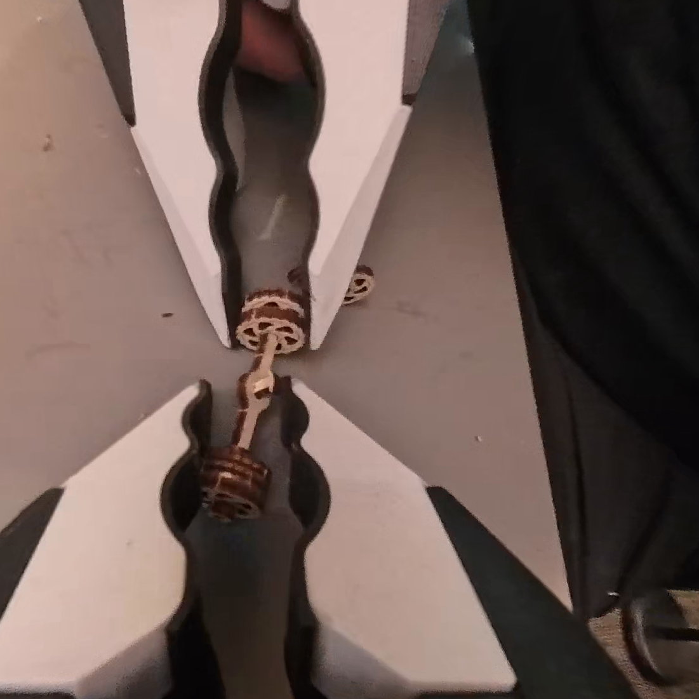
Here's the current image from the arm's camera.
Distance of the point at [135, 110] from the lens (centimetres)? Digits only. 13.7
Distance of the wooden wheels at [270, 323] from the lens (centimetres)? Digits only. 15.2
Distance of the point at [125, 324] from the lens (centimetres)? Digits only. 14.5
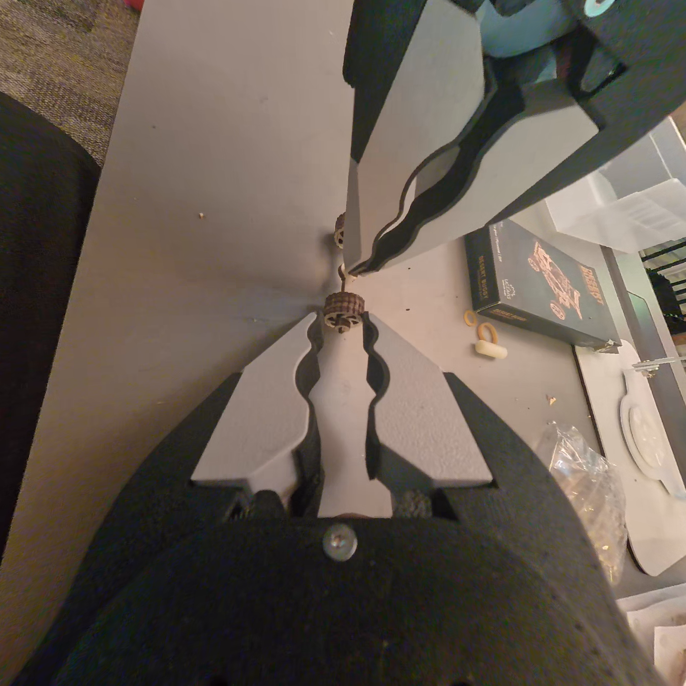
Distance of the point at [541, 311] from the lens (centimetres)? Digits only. 23.6
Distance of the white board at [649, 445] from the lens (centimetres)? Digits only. 29.7
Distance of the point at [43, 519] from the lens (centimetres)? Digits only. 9.0
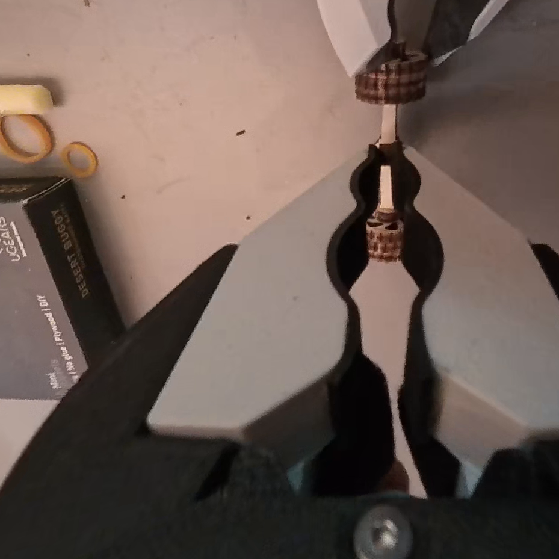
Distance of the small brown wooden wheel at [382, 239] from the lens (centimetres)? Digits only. 14.7
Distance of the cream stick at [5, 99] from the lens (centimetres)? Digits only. 18.0
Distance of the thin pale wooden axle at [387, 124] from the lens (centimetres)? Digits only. 14.1
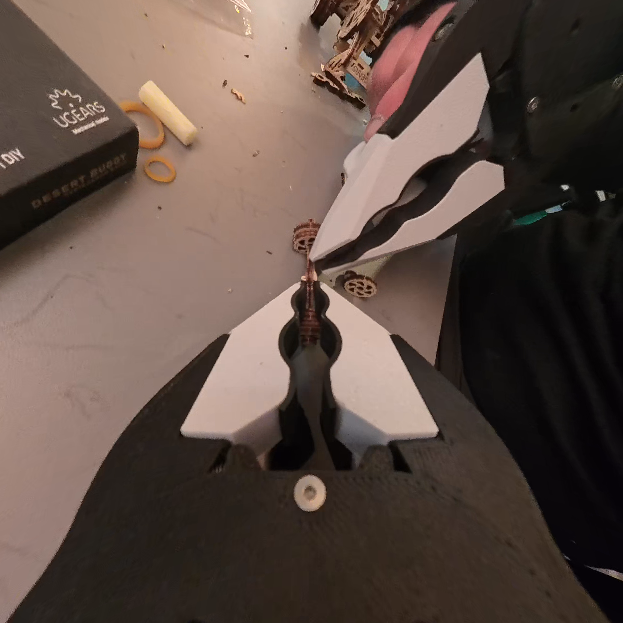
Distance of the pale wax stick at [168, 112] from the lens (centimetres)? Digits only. 12.4
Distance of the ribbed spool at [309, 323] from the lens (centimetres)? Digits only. 13.4
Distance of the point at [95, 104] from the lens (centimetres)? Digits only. 9.3
